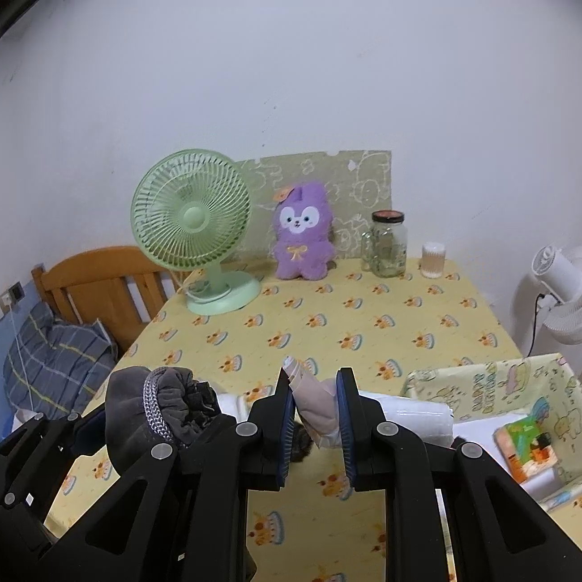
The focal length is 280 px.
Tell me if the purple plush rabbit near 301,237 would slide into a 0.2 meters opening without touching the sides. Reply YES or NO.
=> YES
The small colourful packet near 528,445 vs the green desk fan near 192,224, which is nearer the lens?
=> the small colourful packet
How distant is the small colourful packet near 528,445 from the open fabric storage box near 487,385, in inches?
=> 3.4 inches
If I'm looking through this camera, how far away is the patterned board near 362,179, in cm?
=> 60.8 centimeters
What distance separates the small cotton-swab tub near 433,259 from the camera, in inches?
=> 22.6 inches
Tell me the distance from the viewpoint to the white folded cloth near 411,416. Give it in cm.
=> 10.2 centimeters
